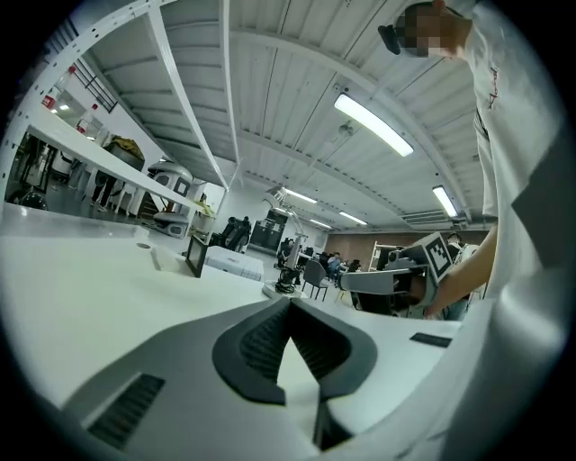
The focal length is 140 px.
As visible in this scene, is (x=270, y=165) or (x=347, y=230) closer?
(x=270, y=165)

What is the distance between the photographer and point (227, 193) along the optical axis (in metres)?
1.800

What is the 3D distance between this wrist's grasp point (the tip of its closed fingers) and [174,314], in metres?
0.251

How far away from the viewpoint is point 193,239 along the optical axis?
1.473 feet

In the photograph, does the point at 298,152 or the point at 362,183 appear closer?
the point at 298,152

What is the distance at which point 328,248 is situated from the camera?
5895 millimetres

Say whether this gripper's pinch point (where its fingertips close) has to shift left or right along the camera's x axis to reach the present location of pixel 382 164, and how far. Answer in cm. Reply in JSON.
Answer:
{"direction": "right", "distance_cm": 183.6}

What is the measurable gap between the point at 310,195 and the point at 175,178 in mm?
4334

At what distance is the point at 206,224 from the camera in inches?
179.26

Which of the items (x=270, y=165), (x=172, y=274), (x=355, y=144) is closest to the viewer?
(x=172, y=274)

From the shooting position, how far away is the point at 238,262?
1.188 metres

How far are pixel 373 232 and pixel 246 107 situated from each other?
5765mm

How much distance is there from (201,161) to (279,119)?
1.689 meters

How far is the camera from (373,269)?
427.5 centimetres

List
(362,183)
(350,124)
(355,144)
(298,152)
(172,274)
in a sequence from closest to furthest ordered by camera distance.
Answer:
(172,274)
(350,124)
(355,144)
(298,152)
(362,183)

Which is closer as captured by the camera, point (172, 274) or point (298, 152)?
point (172, 274)

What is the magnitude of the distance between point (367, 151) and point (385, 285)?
8.939ft

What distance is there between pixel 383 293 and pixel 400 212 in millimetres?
4849

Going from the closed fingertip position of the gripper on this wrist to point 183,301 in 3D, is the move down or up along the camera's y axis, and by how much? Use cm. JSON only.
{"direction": "down", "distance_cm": 10.7}

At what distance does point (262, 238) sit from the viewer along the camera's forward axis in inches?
201.09

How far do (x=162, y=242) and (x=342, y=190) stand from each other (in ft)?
13.291

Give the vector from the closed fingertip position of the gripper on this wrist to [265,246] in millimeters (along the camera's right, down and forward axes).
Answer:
(-818, 644, 5040)

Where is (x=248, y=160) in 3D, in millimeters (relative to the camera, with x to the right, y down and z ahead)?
(-1093, -1936, 3585)

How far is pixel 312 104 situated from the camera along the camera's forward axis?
1.527 metres

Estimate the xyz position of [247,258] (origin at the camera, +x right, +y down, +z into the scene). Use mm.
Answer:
(-445, 343, 1458)

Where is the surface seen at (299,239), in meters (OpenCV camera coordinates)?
(0.046, 0.041, 0.509)

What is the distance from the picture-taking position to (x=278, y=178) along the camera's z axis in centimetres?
423.8
